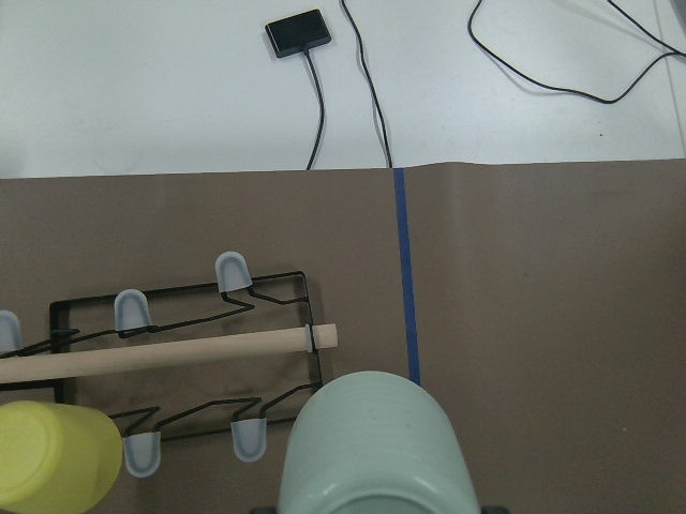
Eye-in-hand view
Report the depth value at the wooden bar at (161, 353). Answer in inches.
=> 11.8 inches
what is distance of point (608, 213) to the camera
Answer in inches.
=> 20.6 inches
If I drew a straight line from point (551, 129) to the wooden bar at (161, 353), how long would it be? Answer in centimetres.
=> 57.3 centimetres
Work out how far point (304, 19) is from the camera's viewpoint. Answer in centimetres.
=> 64.1 centimetres
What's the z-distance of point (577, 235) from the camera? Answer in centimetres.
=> 51.6 centimetres
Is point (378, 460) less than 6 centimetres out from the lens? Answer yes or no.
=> No
